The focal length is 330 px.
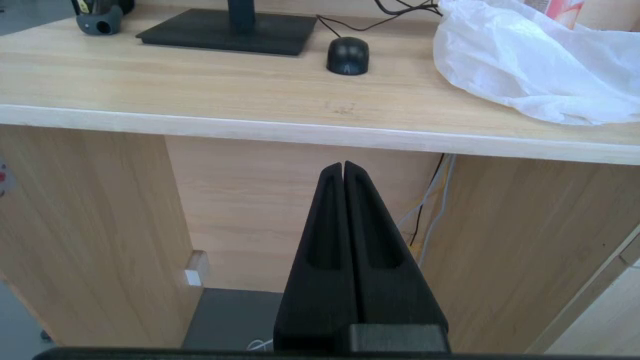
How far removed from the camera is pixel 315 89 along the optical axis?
0.326 metres

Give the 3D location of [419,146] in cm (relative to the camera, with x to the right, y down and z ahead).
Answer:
(8.6, -3.3, 27.7)

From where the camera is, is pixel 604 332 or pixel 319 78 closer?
pixel 319 78

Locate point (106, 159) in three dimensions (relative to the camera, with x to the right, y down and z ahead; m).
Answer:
(-0.426, -0.051, 0.645)

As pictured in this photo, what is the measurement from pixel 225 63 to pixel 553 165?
1.661 ft

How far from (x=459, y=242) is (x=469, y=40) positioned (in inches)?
23.24

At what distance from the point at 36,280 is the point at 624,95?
0.780m

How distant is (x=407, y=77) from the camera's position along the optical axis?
1.180 feet

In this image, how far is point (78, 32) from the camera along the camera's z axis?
455mm

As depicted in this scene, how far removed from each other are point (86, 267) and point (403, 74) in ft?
2.150

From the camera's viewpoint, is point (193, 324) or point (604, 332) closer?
point (604, 332)

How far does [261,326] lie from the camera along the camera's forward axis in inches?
45.56

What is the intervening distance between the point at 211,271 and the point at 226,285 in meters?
0.095

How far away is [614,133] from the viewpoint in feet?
0.918

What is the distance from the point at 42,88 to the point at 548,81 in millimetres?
468

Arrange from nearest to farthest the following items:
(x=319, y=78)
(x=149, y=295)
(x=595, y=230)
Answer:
(x=319, y=78), (x=595, y=230), (x=149, y=295)

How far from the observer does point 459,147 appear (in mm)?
276

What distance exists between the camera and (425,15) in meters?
0.651

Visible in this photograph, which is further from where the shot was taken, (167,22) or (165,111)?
(167,22)

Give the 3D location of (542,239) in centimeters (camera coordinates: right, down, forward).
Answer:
(36.2, 8.9, 52.2)

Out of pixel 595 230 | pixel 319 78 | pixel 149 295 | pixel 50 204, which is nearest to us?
pixel 319 78

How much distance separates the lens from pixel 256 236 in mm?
1089

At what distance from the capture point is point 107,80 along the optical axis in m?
0.331
